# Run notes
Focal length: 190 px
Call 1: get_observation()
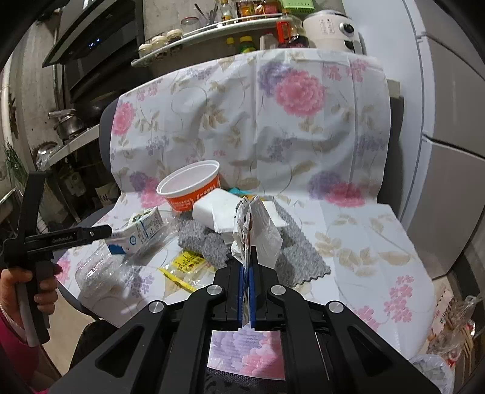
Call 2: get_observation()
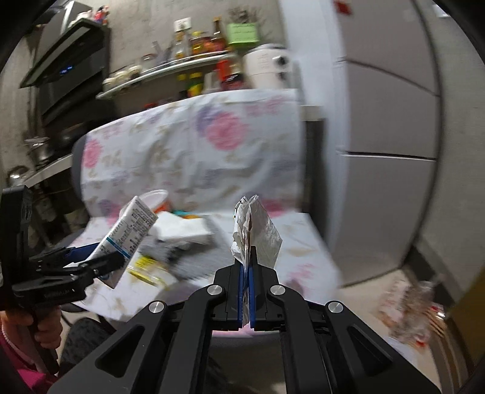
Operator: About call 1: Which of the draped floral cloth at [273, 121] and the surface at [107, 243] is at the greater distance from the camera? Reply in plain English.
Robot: The draped floral cloth at [273, 121] is deeper.
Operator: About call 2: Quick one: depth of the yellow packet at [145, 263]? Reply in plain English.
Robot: Roughly 32.9 cm.
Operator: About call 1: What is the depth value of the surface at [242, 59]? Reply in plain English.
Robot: About 33.6 cm from the camera.
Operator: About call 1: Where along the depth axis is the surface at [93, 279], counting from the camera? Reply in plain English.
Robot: Around 24.4 cm.
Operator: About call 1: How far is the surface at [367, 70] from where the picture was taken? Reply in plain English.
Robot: Roughly 25.8 cm from the viewpoint.
